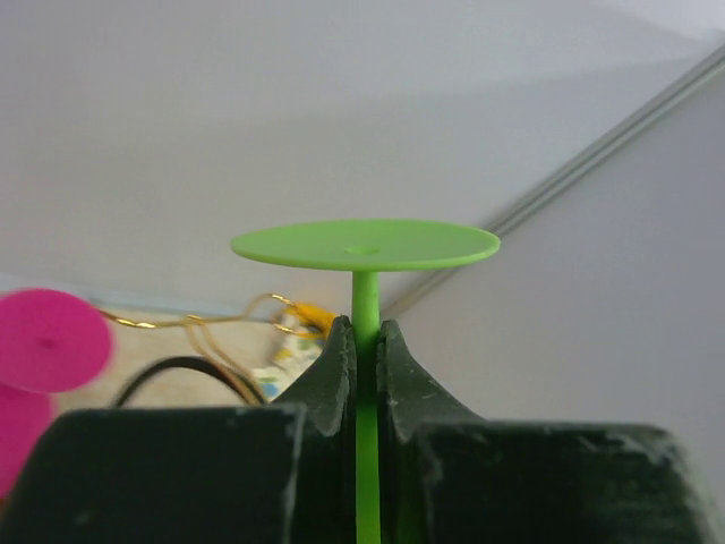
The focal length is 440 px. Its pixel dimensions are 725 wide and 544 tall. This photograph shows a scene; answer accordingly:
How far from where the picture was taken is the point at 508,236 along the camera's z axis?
97.5 cm

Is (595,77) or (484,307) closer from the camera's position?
(595,77)

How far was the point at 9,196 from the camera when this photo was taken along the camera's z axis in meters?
0.454

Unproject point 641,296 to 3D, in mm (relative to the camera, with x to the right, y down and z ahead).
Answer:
(507, 44, 813)

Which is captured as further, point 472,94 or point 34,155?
point 472,94

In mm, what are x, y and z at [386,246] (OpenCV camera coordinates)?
(5, -7, 126)

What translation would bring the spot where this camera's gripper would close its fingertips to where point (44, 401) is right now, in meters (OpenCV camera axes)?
(-0.234, 0.074, 0.166)

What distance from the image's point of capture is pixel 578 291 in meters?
0.875

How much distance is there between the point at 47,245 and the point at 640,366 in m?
0.941

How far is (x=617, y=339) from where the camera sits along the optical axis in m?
0.821

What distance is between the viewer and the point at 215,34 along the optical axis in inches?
16.07

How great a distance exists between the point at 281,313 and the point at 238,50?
0.546 meters

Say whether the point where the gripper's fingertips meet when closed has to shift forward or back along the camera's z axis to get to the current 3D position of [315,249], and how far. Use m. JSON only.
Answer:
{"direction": "back", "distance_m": 0.028}

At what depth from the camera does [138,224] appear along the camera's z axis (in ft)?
1.833

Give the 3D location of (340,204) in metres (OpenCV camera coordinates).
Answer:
(-0.044, -0.108, 0.701)

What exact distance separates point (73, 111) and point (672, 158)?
37.41 inches

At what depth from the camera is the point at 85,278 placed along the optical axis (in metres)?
0.592

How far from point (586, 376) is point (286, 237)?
0.857 metres

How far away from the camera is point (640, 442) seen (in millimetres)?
32

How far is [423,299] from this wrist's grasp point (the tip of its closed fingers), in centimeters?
92.2

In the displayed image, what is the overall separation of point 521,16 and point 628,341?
1.951 feet

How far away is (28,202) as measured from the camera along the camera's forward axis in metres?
0.469

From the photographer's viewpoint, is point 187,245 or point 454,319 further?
point 454,319

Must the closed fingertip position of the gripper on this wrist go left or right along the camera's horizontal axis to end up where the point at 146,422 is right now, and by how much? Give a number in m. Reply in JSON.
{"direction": "left", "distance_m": 0.018}

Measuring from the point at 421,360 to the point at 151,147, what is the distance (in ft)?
2.448

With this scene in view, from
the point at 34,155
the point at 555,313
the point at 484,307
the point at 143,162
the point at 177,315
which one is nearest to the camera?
the point at 34,155

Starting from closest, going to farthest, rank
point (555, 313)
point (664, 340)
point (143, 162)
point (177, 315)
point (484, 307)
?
1. point (143, 162)
2. point (177, 315)
3. point (664, 340)
4. point (555, 313)
5. point (484, 307)
